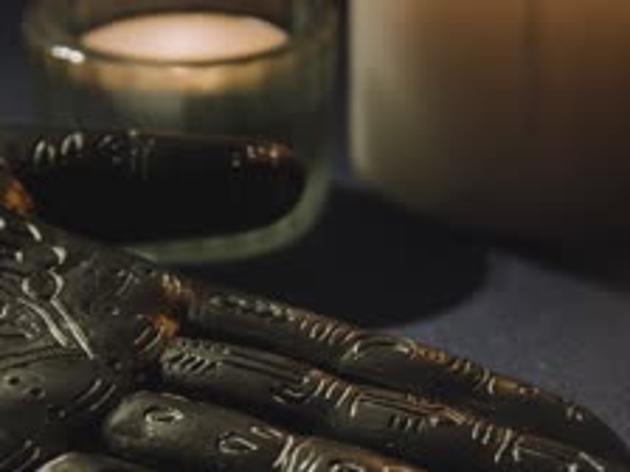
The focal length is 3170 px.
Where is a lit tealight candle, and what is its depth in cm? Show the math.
Position in the image: (187, 37)
Edges: (82, 40), (288, 37)
Size in pixels = √((288 − 82)² + (40 − 37)²) = 206 px
Actual size ≈ 3.8 cm
Distance = focal length × actual size ÷ size in pixels = 3170 × 3.8 ÷ 206 = 58.5 cm
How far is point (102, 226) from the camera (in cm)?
53.2
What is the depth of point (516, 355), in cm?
55.1
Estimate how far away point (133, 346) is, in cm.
49.4
